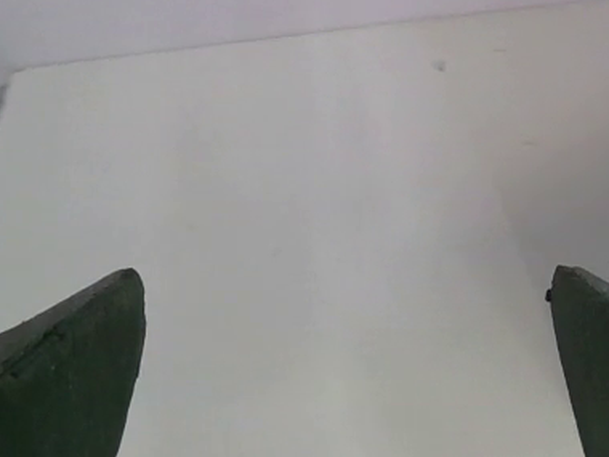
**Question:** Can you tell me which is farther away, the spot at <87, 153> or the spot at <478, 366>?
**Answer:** spot at <87, 153>

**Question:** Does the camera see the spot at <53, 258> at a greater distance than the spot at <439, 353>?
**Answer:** Yes.

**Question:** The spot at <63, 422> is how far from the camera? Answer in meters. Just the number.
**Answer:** 0.111

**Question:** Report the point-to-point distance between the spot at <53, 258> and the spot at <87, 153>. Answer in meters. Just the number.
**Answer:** 0.107

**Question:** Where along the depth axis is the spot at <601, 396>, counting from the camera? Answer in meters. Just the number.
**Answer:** 0.118

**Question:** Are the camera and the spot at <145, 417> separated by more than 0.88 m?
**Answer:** No.

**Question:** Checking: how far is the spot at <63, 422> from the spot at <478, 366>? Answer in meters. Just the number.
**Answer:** 0.355

